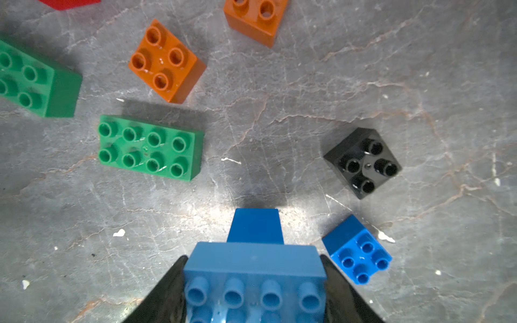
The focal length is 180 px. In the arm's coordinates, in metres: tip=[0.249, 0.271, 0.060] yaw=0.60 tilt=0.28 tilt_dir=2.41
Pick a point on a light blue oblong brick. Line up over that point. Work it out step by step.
Light blue oblong brick: pixel (254, 259)
Going straight down, the gripper lands at: (254, 263)
Error right in the image ≈ 0.001 m
Error up in the image ≈ 0.010 m
Image right, in the arm's axes = (cos(yaw), sin(yaw)) = (cos(0.60), sin(0.60)) = (0.825, 0.565)
Image up, in the arm's axes = (-sin(yaw), cos(yaw)) = (-0.565, 0.825)
Move = error right × image right + error up × image up = 0.001 × (0.825, 0.565) + 0.010 × (-0.565, 0.825) = (-0.005, 0.009) m
New position = tip + move = (0.249, 0.271) + (-0.005, 0.009) = (0.244, 0.280) m
Distance to move = √((-0.005)² + 0.009²) = 0.010 m
Lined up before the move (within 0.02 m)? 0.010 < 0.02, so yes
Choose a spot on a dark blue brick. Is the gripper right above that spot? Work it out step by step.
Dark blue brick: pixel (255, 226)
Going straight down, the gripper lands at: (254, 263)
Error right in the image ≈ -0.001 m
Error up in the image ≈ 0.008 m
Image right, in the arm's axes = (cos(yaw), sin(yaw)) = (cos(0.60), sin(0.60)) = (0.825, 0.565)
Image up, in the arm's axes = (-sin(yaw), cos(yaw)) = (-0.565, 0.825)
Move = error right × image right + error up × image up = -0.001 × (0.825, 0.565) + 0.008 × (-0.565, 0.825) = (-0.005, 0.006) m
New position = tip + move = (0.249, 0.271) + (-0.005, 0.006) = (0.244, 0.277) m
Distance to move = √((-0.005)² + 0.006²) = 0.008 m
Lined up (within 0.02 m)? 0.008 < 0.02, so yes
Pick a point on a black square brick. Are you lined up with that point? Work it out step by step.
Black square brick: pixel (364, 164)
Going straight down, the gripper lands at: (254, 263)
Error right in the image ≈ 0.067 m
Error up in the image ≈ 0.045 m
Image right, in the arm's axes = (cos(yaw), sin(yaw)) = (cos(0.60), sin(0.60)) = (0.825, 0.565)
Image up, in the arm's axes = (-sin(yaw), cos(yaw)) = (-0.565, 0.825)
Move = error right × image right + error up × image up = 0.067 × (0.825, 0.565) + 0.045 × (-0.565, 0.825) = (0.030, 0.075) m
New position = tip + move = (0.249, 0.271) + (0.030, 0.075) = (0.279, 0.346) m
Distance to move = √(0.030² + 0.075²) = 0.081 m
Lined up (within 0.02 m)? 0.081 ≥ 0.02, so no
